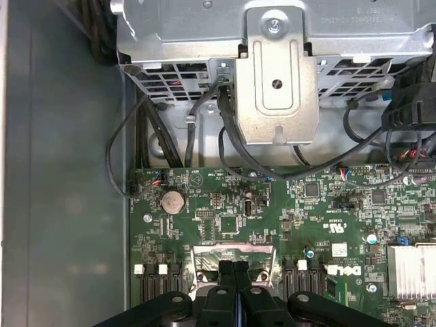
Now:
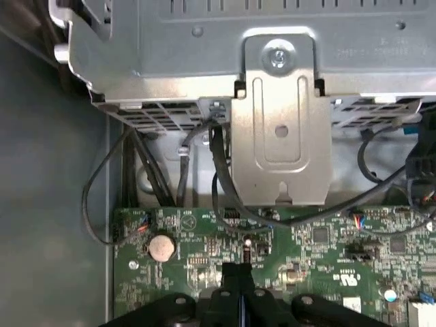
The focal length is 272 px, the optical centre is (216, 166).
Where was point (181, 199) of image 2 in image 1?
[189, 161]
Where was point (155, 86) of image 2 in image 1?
[173, 49]
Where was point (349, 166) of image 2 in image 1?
[336, 130]
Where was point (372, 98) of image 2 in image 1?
[351, 58]
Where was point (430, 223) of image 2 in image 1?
[406, 177]
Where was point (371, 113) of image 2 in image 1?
[353, 77]
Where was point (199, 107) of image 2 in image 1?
[208, 70]
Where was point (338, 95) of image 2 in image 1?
[323, 55]
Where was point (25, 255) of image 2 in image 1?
[68, 185]
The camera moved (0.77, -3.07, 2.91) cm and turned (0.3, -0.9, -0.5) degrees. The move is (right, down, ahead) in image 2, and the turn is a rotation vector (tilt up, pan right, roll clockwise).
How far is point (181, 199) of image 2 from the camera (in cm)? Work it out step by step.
Match in image 1: (189, 161)
Lens distortion: small
With the camera's turn undone = (189, 161) rotated by (-0.3, 0.9, 0.5) degrees = (193, 162)
Parallax in y = 162 - 199 = -37 px
Pixels from centre = 162 - 166 = -4 px
Depth = (focal length * move down - pixels from centre * move ahead) / parallax = (272 * (-3.07) - (-4) * 2.91) / (-37) = (-835.04 - (-11.64)) / (-37) = -823.4 / (-37) = 22.3 cm
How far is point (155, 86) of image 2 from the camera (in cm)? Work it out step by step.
Match in image 1: (173, 49)
Lens distortion: small
With the camera's turn undone = (173, 49) rotated by (-0.3, 0.9, 0.5) degrees = (178, 51)
Parallax in y = 51 - 86 = -35 px
Pixels from centre = 51 - 166 = -115 px
Depth = (focal length * move down - pixels from centre * move ahead) / parallax = (272 * (-3.07) - (-115) * 2.91) / (-35) = (-835.04 - (-334.65)) / (-35) = -500.39 / (-35) = 14.3 cm
